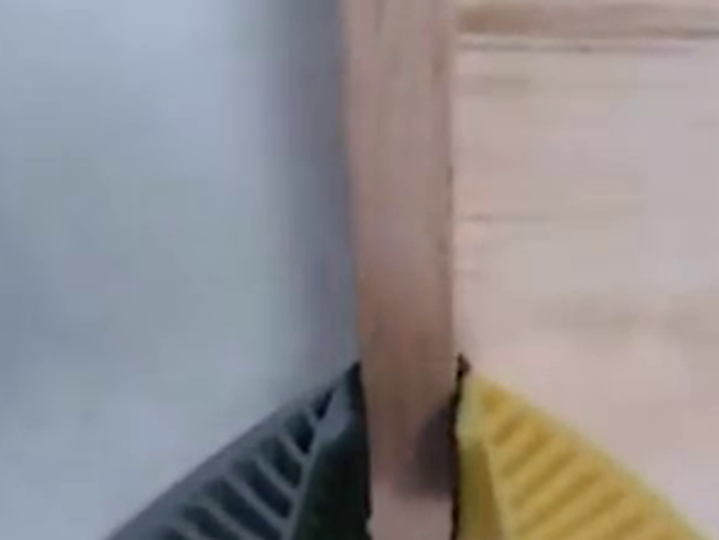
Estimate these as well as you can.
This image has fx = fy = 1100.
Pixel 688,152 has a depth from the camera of 11.7 cm.
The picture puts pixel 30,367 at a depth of 14.2 cm.
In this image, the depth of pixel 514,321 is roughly 12.7 cm.
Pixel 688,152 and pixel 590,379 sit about 3.0 cm from each other.
